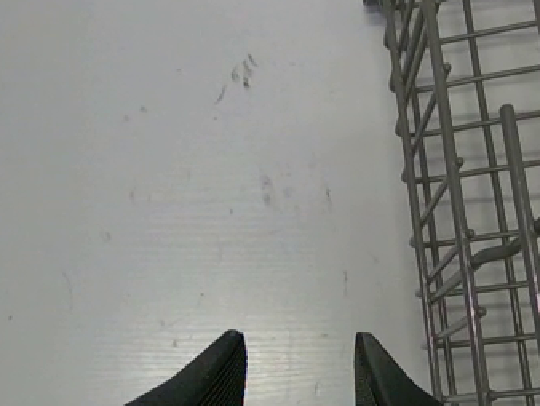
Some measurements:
Q1. Which one is deeper in the image, the point at (x=23, y=402) or the point at (x=133, y=61)? Tell me briefly.
A1. The point at (x=133, y=61) is the more distant one.

Q2. Work out how far the point at (x=373, y=230) is from the camera's viewpoint. (in centimetres) Tell me briefly.
A2. The point at (x=373, y=230) sits about 39.6 centimetres away.

Q3. Please compute the straight-line distance between the point at (x=272, y=128) and the point at (x=443, y=21). (in centimetres) Tell me briefly.
A3. Estimated: 14.0 centimetres.

Q4. distance from camera to the point at (x=272, y=128), in centimetres? Tell me briefly.
A4. Estimated at 42.5 centimetres.

Q5. In this photo, does the point at (x=443, y=21) lie less than 20 centimetres from the point the shot was taken from? (yes/no)
A5. No

